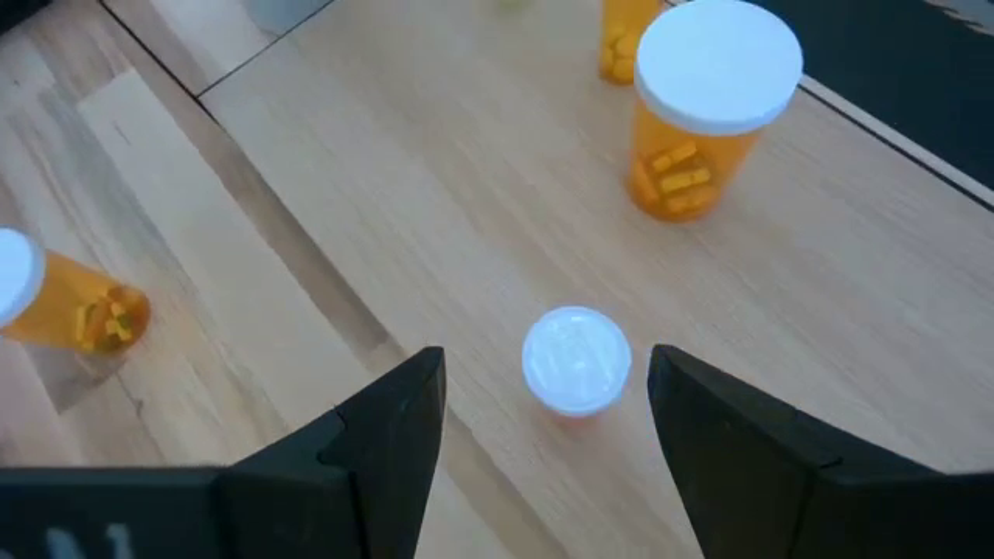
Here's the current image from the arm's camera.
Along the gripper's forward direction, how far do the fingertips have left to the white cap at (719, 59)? 5.8cm.
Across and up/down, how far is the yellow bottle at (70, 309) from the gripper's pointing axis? 20.6cm to the left, 3.5cm down.
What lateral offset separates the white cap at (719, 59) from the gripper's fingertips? 5.0cm to the right.
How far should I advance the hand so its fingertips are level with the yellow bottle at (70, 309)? 10.9cm.
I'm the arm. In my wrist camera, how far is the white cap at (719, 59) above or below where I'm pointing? 6.5cm up.
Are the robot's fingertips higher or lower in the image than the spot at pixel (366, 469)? Higher.
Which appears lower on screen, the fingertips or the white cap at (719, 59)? The fingertips.
